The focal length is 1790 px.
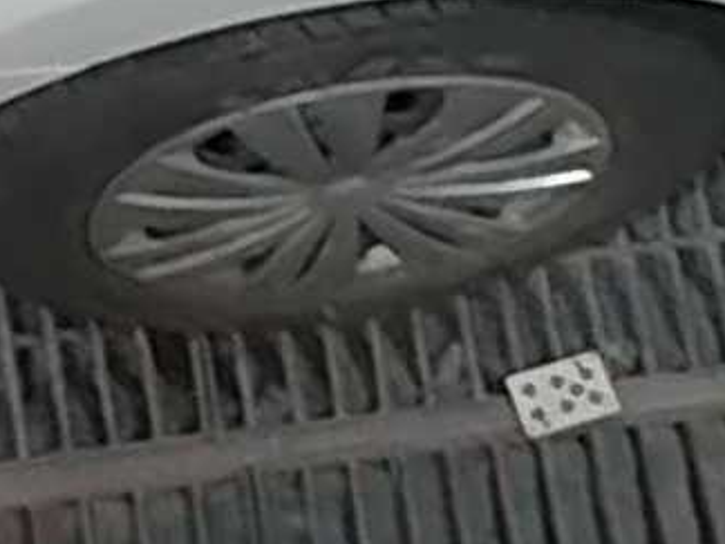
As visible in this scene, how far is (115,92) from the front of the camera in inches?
44.00

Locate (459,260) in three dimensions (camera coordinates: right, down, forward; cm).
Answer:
(8.0, -0.9, 149.5)

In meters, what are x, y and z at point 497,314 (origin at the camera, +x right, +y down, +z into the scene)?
(0.120, 0.038, 1.610)

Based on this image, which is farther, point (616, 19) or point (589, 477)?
point (589, 477)

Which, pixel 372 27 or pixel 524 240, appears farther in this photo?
pixel 524 240

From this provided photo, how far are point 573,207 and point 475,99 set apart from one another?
23.0 cm

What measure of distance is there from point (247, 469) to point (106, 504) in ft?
0.415

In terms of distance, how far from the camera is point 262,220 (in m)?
1.360

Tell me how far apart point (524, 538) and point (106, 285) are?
42.4 cm

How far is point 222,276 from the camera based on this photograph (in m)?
1.449

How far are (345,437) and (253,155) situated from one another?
0.393m

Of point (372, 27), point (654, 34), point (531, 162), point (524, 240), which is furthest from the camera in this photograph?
point (524, 240)

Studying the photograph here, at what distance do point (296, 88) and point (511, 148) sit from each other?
212mm

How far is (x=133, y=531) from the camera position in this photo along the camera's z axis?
154.6cm

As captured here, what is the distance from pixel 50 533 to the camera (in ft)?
5.056

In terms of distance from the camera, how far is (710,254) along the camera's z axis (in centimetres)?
164.2

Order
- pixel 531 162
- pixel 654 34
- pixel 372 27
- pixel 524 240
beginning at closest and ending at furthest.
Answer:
pixel 372 27 < pixel 654 34 < pixel 531 162 < pixel 524 240

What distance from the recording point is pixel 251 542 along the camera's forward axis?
1.545 metres

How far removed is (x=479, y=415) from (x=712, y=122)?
1.259ft

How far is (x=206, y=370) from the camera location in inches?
62.86

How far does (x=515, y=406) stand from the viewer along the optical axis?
158.5cm

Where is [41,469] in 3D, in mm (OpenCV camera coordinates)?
(-280, 172, 1550)

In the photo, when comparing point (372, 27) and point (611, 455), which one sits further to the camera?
point (611, 455)
